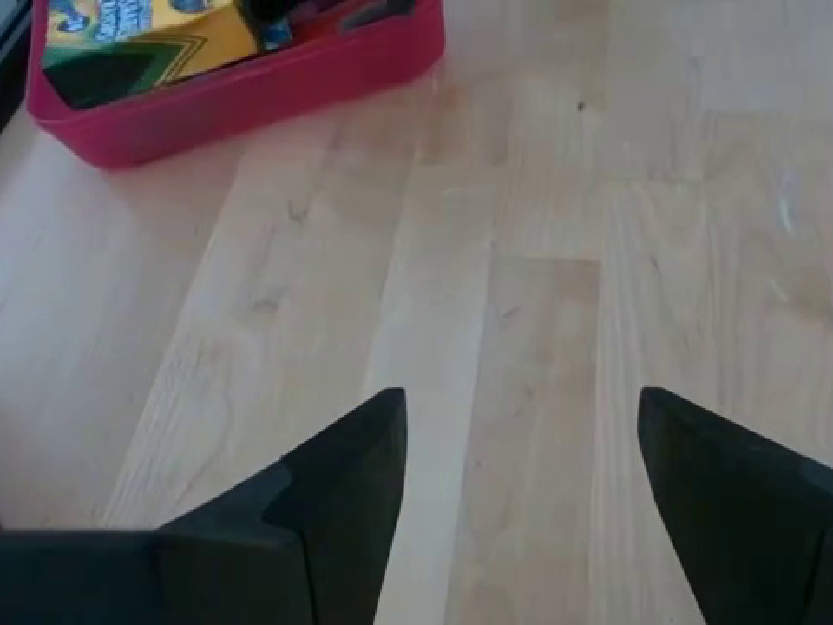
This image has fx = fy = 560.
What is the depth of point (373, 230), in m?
0.267
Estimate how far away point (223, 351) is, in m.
0.247
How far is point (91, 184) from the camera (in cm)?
30.1
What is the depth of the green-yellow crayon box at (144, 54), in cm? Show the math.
Physical size ≈ 10.2 cm
Opposite edges: (44, 54), (252, 54)
Size in pixels = 252 - 44 = 208 px
Depth = focal length × physical size / size in pixels = 560 × 10.2 / 208 = 27.5 cm
